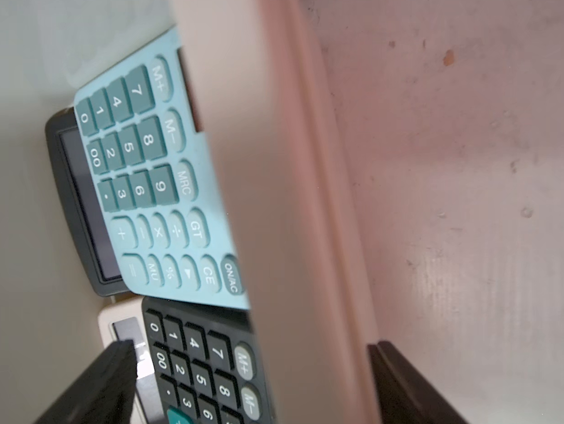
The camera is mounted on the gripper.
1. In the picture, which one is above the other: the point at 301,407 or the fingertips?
The fingertips.
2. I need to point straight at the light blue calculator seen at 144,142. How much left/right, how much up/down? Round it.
6 centimeters left / 4 centimeters up.
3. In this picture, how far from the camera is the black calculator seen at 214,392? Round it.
17 centimeters.
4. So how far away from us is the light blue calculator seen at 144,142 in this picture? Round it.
16 centimeters.
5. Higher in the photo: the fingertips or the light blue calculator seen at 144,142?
The light blue calculator seen at 144,142.
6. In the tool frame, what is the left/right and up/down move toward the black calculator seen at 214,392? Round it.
2 centimeters left / 8 centimeters down.
